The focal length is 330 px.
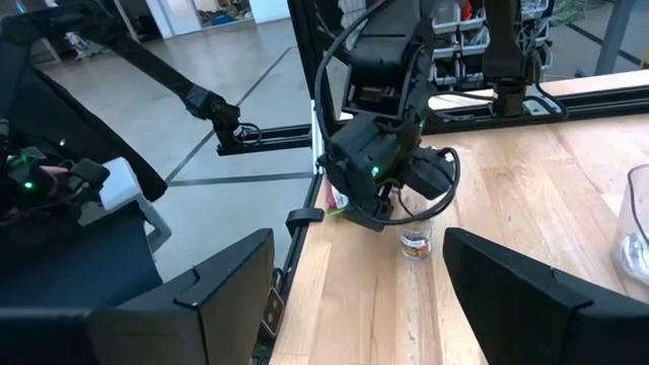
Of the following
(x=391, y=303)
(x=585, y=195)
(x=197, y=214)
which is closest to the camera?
(x=391, y=303)

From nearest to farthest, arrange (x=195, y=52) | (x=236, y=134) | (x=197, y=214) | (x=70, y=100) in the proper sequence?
(x=236, y=134) < (x=70, y=100) < (x=197, y=214) < (x=195, y=52)

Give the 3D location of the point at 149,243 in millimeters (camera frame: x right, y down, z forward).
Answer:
(-623, 209, 1142)

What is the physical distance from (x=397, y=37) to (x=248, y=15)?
6143 millimetres

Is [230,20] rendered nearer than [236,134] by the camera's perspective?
No

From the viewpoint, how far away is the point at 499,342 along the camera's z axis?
77 mm

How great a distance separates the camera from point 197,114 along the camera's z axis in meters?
0.721

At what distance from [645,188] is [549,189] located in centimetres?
11.2

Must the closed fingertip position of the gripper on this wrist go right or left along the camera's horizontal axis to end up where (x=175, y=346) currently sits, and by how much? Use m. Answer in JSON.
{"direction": "left", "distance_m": 0.034}

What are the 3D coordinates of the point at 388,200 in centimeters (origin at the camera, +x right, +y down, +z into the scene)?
(8.2, 2.1, 42.9)

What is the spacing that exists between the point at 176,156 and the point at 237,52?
2762mm

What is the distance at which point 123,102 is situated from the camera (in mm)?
4271

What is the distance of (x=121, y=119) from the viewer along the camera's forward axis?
3.802 meters

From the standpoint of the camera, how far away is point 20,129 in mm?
902

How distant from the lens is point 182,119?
346.8 cm

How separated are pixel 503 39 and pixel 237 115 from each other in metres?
0.558

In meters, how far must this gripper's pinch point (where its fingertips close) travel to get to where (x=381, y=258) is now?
0.353

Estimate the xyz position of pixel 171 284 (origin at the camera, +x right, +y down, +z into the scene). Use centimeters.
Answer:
(-3.2, 2.1, 6.7)

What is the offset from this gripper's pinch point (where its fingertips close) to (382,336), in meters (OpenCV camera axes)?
(0.051, 0.149, 0.249)

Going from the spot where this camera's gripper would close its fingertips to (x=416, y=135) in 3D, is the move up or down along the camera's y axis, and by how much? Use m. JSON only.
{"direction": "up", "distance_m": 0.075}

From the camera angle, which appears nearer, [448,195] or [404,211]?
[448,195]

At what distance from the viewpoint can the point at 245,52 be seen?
4835 mm

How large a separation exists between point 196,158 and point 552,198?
268.5 cm

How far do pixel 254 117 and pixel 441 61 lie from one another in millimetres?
1682

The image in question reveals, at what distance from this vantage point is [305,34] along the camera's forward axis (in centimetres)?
58.3

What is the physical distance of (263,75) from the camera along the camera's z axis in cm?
391.8

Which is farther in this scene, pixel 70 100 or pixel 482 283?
pixel 70 100
